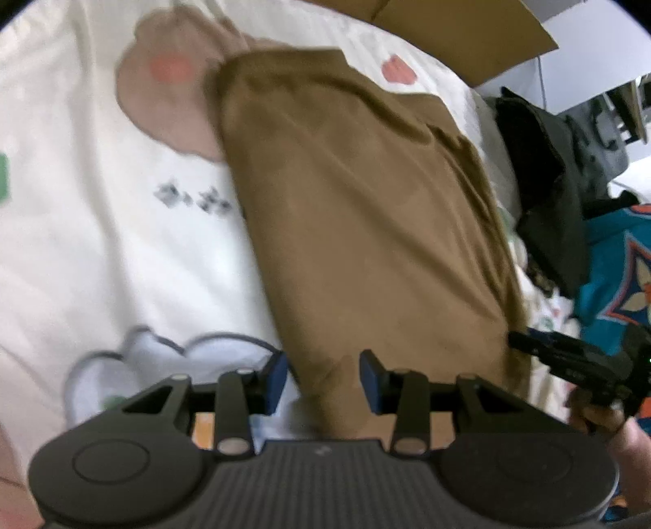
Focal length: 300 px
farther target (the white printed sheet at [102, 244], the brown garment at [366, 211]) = The brown garment.
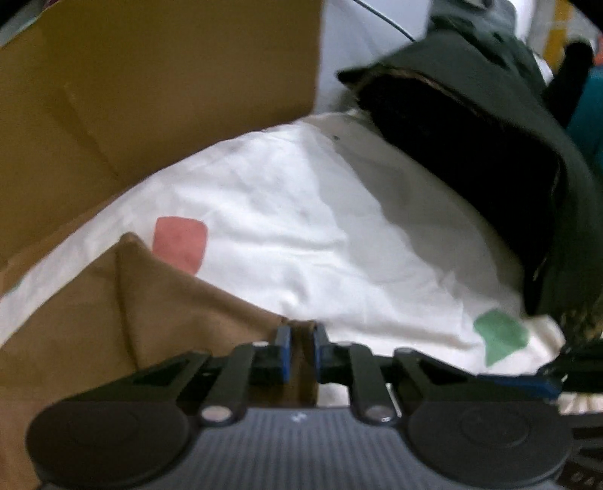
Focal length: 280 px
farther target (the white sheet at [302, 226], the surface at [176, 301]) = The white sheet at [302, 226].
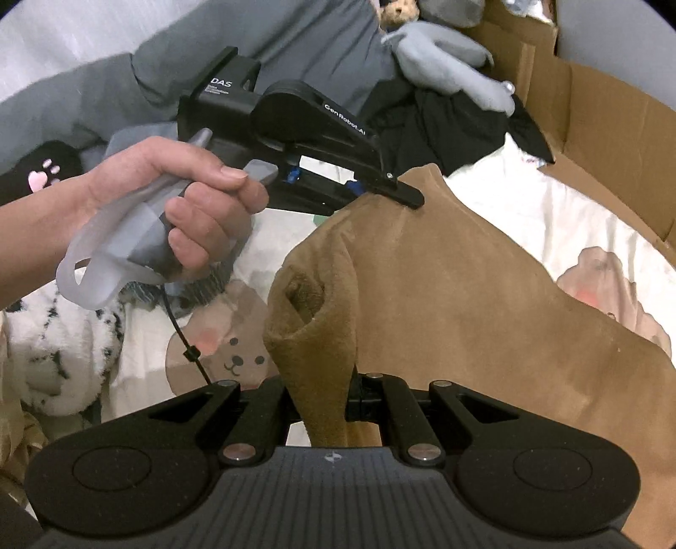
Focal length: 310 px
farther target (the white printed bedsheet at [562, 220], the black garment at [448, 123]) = The black garment.
